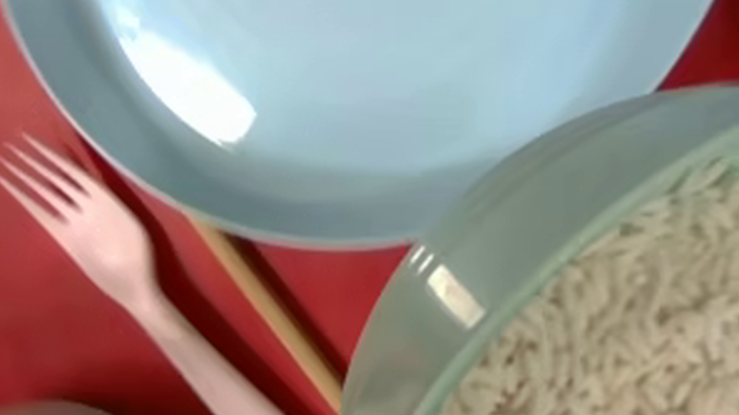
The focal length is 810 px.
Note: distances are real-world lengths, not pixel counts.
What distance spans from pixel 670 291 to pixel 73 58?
16.5 cm

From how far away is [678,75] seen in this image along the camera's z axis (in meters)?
0.20

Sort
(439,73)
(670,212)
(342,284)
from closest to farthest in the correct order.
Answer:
(670,212) < (439,73) < (342,284)

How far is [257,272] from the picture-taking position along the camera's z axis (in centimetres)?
22.8

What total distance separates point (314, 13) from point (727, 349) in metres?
0.13

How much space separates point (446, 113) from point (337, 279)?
56 mm

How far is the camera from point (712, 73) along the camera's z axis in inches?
7.60

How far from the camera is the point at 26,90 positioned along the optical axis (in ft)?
0.78

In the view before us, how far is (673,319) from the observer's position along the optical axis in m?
0.13

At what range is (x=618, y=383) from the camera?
12.7cm

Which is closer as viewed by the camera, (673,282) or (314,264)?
(673,282)

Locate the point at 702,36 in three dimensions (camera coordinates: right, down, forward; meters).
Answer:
(0.078, -0.040, 0.192)

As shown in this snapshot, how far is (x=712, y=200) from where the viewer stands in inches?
4.83

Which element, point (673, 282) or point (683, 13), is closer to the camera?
point (673, 282)

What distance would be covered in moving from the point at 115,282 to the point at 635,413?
0.518ft

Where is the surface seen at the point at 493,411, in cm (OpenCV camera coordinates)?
(1.9, 3.1, 12.5)

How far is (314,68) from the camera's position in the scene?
0.695 ft

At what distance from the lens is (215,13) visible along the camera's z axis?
0.22m

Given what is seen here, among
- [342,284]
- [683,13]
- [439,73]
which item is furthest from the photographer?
[342,284]

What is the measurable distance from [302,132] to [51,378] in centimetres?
11.9

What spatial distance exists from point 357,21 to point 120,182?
8.4 centimetres

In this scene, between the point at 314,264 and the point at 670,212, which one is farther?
the point at 314,264

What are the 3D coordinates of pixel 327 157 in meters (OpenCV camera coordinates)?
(-0.011, -0.013, 0.212)
